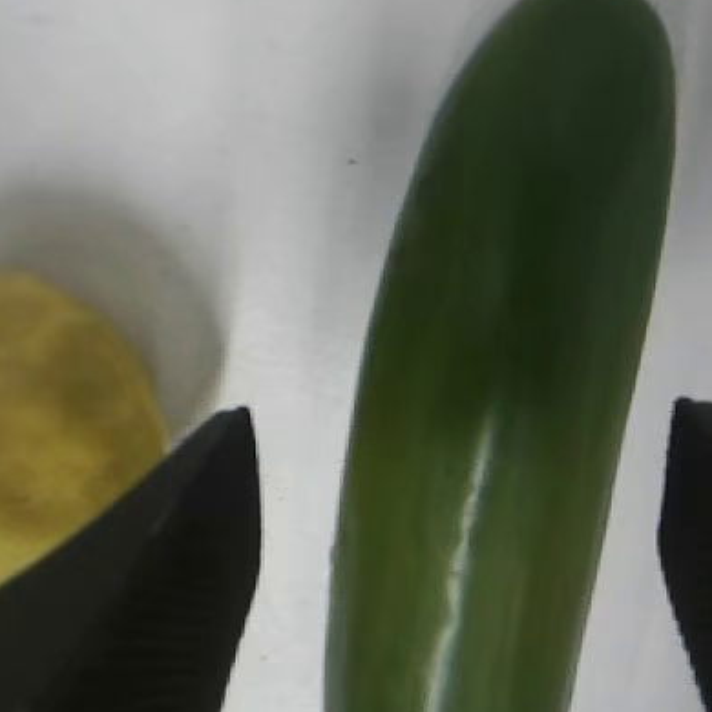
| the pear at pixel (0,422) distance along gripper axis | 1.1 centimeters |
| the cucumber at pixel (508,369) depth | 13.4 centimeters |
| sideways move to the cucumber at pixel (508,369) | right 0.8 centimeters |
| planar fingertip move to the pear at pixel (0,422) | left 6.5 centimeters and up 0.1 centimeters |
